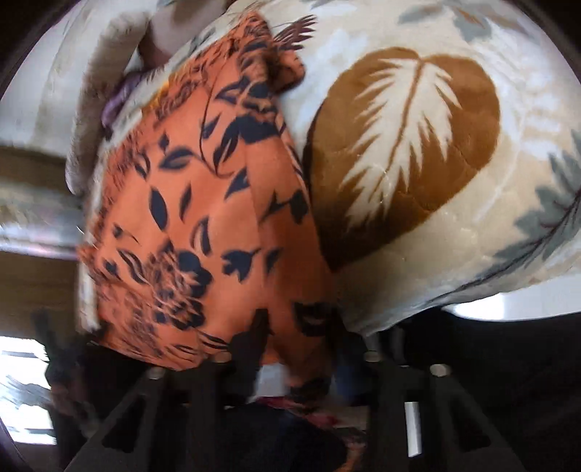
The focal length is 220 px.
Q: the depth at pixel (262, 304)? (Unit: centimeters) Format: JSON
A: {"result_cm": 12.4}
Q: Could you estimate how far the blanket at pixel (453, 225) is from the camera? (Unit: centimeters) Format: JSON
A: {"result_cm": 8.2}
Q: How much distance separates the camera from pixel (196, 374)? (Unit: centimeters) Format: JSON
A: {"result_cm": 7.1}
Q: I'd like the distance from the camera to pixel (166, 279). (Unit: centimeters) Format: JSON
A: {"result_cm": 14.7}
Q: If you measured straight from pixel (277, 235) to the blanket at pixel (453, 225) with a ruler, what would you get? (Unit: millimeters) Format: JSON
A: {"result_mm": 85}
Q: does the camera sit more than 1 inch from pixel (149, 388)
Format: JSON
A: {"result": true}
